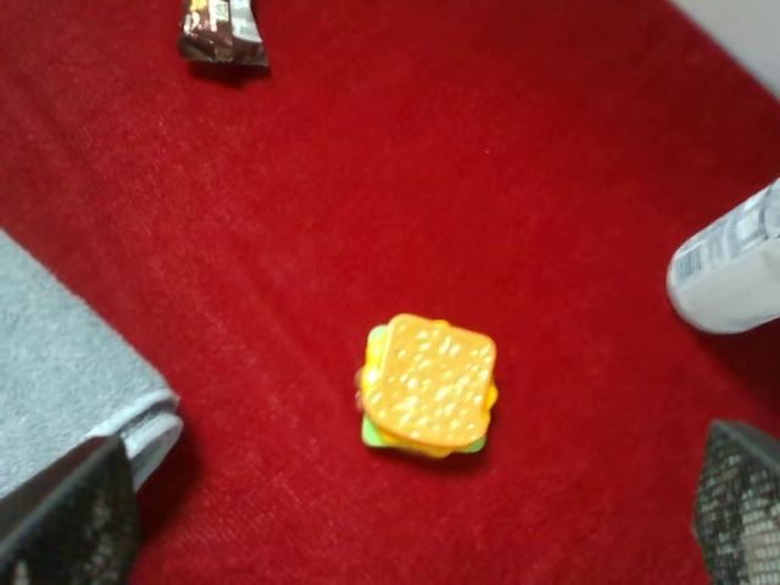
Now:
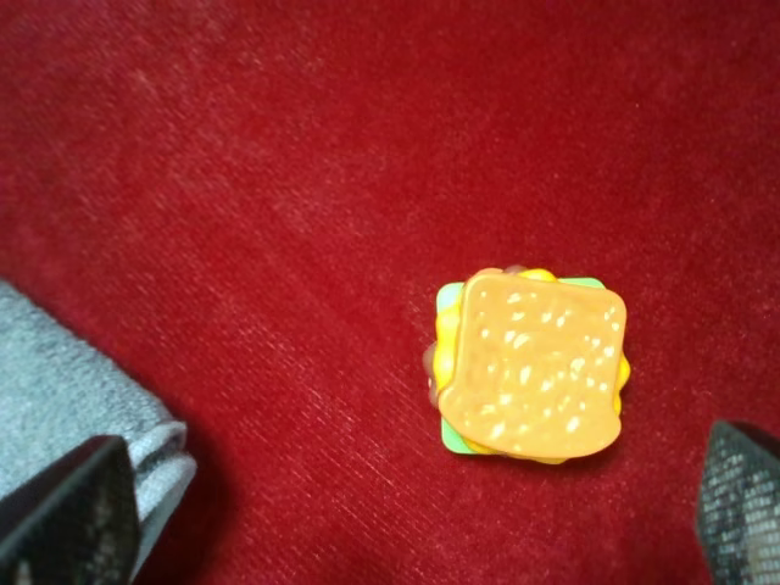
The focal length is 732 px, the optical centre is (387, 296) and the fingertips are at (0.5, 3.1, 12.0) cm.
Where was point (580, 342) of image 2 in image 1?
[464, 367]
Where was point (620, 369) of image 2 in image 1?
[490, 391]
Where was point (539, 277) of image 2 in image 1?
[440, 324]
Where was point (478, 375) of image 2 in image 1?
[393, 383]
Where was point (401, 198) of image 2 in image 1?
[351, 269]
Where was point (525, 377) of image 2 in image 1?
[425, 387]
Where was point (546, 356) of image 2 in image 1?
[440, 374]
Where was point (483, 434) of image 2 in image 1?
[393, 422]
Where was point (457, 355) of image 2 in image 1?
[380, 367]
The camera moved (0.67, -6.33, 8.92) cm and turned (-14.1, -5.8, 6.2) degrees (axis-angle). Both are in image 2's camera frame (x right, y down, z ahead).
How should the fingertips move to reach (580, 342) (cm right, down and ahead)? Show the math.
Same point in image 1: (464, 367)
Lens distortion: small
Without the rotation = (464, 367) rotated by (14.1, 5.8, -6.2) degrees = (539, 173)
Disparity in y = 173 - 342 = -169 px
Pixels from centre = 173 - 296 = -123 px
Depth = (focal length * move down - pixels from centre * move ahead) / disparity = (732 * (-6.33) - (-123) * 8.92) / (-169) = (-4633.56 - (-1097.16)) / (-169) = -3536.4 / (-169) = 20.9 cm
Right of the camera = (x - centre x) * depth / focal length = (580 - 387) * 20.9 / 732 = 5.5 cm
Down from the camera = (y - centre y) * depth / focal length = (342 - 296) * 20.9 / 732 = 1.3 cm
From the fingertips = (right, down, depth) - fingertips = (5.5, 1.3, 20.9) - (0.5, 3.1, 12.0) = (5.0, -1.8, 8.9) cm
Between the fingers? no
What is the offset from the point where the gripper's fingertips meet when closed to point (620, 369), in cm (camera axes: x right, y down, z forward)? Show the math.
Same point in image 1: (490, 391)
Lens distortion: small
Without the rotation = (490, 391) rotated by (14.1, 5.8, -6.2) degrees = (567, 194)
Disparity in y = 194 - 369 = -175 px
Pixels from centre = 194 - 296 = -102 px
Depth = (focal length * move down - pixels from centre * move ahead) / disparity = (732 * (-6.33) - (-102) * 8.92) / (-175) = (-4633.56 - (-909.84)) / (-175) = -3723.72 / (-175) = 21.3 cm
Right of the camera = (x - centre x) * depth / focal length = (620 - 387) * 21.3 / 732 = 6.8 cm
Down from the camera = (y - centre y) * depth / focal length = (369 - 296) * 21.3 / 732 = 2.1 cm
From the fingertips = (right, down, depth) - fingertips = (6.8, 2.1, 21.3) - (0.5, 3.1, 12.0) = (6.3, -1.0, 9.3) cm
Between the fingers? no
